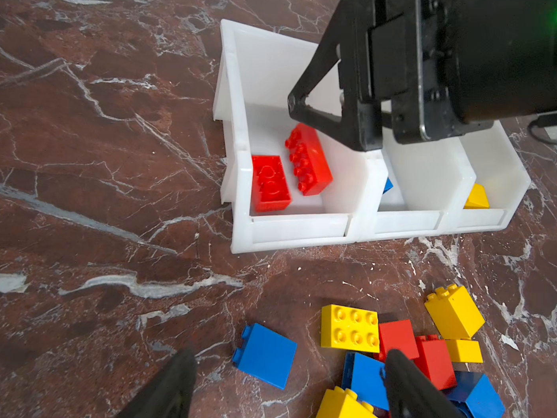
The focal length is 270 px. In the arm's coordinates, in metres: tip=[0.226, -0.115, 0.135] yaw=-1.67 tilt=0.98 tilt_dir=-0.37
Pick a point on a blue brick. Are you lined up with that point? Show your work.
Blue brick: at (265, 356)
Where the gripper would land if lowered straight down: (221, 361)
Gap right in the image ≈ 0.029 m
Gap up in the image ≈ 0.003 m
Image right, in the arm's axes = (cos(yaw), sin(yaw)) = (cos(-1.67), sin(-1.67)) = (-0.099, -0.995)
Image up, in the arm's axes = (-sin(yaw), cos(yaw)) = (0.995, -0.099)
Move = gap right * image right + gap up * image up = 0.029 * (-0.099, -0.995) + 0.003 * (0.995, -0.099) = (0.000, -0.029) m
Target = tip + move = (0.226, -0.115) + (0.000, -0.029) = (0.226, -0.144) m
Distance to move = sqrt(0.000^2 + (-0.029)^2) = 0.029 m
Lined up (within 0.02 m)? 0.029 >= 0.02, so no
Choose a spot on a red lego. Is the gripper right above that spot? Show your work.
Red lego: at (312, 173)
Where the gripper would land if lowered straight down: (221, 361)
Gap right in the image ≈ 0.065 m
Gap up in the image ≈ 0.153 m
Image right, in the arm's axes = (cos(yaw), sin(yaw)) = (cos(-1.67), sin(-1.67)) = (-0.099, -0.995)
Image up, in the arm's axes = (-sin(yaw), cos(yaw)) = (0.995, -0.099)
Move = gap right * image right + gap up * image up = 0.065 * (-0.099, -0.995) + 0.153 * (0.995, -0.099) = (0.146, -0.080) m
Target = tip + move = (0.226, -0.115) + (0.146, -0.080) = (0.372, -0.195) m
Distance to move = sqrt(0.146^2 + (-0.080)^2) = 0.166 m
Lined up (within 0.02 m)? 0.166 >= 0.02, so no
